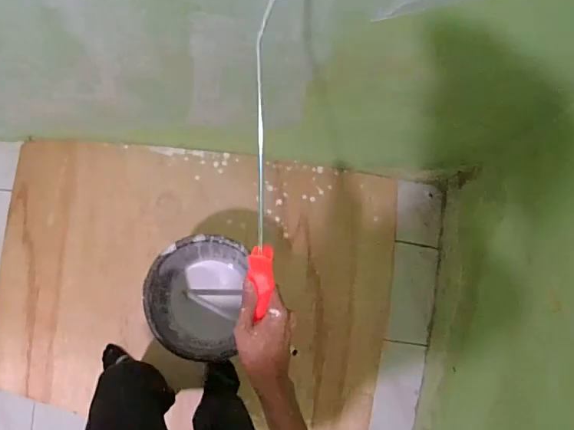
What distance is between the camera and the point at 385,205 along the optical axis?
1473 mm

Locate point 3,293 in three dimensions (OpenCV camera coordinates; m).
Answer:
(-0.880, 0.234, 1.280)

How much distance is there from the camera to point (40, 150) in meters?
1.38

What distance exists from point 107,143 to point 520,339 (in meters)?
1.25

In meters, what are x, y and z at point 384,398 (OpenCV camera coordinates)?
(0.313, 0.531, 1.332)

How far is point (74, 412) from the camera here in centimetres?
123.2

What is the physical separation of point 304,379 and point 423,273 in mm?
490

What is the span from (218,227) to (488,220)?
0.79 meters

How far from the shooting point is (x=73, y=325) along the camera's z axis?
130.5cm

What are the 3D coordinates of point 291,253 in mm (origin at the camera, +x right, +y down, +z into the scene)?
(14, 114, 1405)

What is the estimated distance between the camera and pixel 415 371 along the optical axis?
1.39 meters

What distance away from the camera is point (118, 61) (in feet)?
2.97

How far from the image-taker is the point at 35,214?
133.0 cm

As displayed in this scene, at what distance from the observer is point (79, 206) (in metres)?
1.36

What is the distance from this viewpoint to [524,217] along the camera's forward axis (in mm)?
1017

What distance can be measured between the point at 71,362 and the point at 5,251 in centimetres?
42.2
